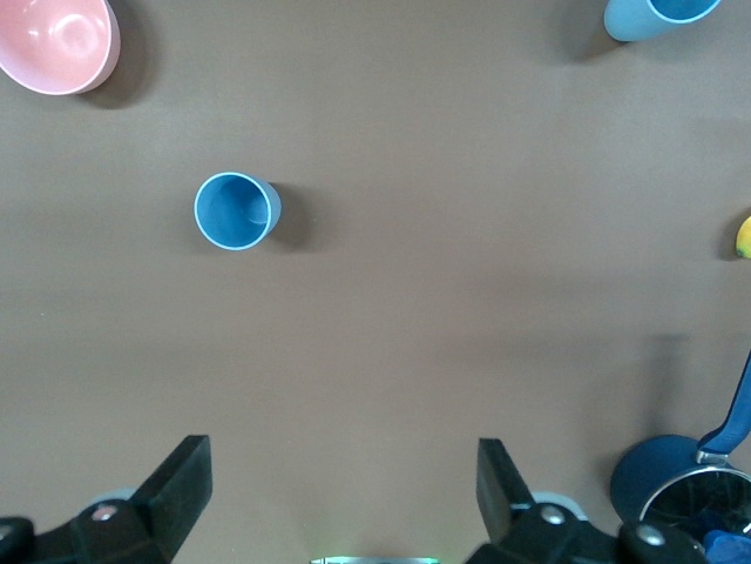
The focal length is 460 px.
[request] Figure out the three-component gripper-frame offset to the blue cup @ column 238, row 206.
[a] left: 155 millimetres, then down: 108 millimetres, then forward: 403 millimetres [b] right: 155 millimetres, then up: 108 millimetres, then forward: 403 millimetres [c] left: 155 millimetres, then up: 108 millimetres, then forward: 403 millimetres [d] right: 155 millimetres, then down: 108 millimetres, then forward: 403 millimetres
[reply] [c] left: 155 millimetres, then up: 108 millimetres, then forward: 403 millimetres
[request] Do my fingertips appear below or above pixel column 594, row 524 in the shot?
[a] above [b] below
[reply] [a] above
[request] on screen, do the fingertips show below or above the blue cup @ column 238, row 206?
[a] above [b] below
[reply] [b] below
